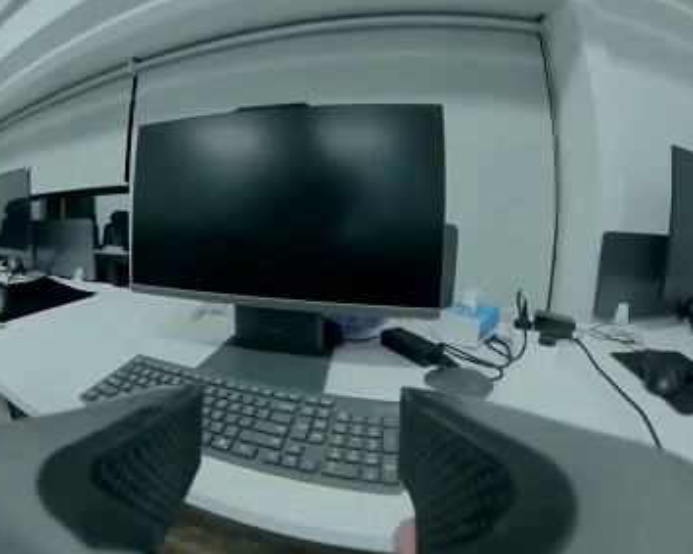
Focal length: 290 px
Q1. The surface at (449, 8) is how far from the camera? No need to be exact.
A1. Approximately 82 cm.

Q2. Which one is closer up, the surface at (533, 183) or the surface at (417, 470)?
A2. The surface at (417, 470).

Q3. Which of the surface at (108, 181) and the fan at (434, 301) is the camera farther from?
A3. I'd need a view that shows the fan, and this one doesn't.

